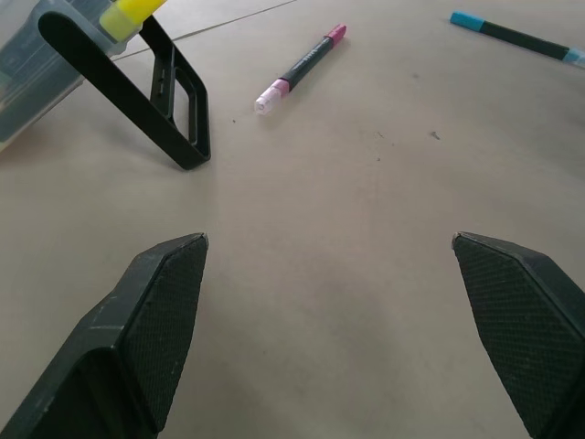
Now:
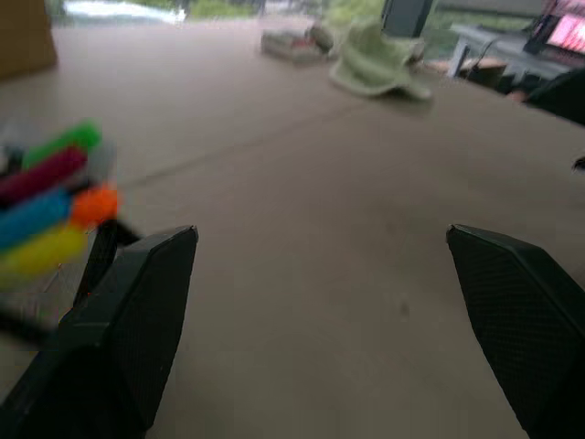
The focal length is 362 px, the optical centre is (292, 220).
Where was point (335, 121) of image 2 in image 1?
out of view
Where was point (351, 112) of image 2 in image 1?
out of view
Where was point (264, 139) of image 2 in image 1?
out of view
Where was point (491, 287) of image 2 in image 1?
on the gripper
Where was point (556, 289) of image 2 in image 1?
on the gripper
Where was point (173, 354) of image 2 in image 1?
on the gripper
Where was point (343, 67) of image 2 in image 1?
out of view
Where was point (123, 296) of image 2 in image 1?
on the gripper
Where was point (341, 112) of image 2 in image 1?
out of view
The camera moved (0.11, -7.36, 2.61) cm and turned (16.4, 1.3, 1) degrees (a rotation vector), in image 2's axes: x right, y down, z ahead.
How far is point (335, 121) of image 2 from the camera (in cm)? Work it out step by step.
Match in image 1: out of view, so can't triangulate
Depth by eye ≈ 44.3 cm
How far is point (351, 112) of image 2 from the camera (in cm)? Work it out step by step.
Match in image 1: out of view, so can't triangulate
Depth by eye ≈ 47.6 cm
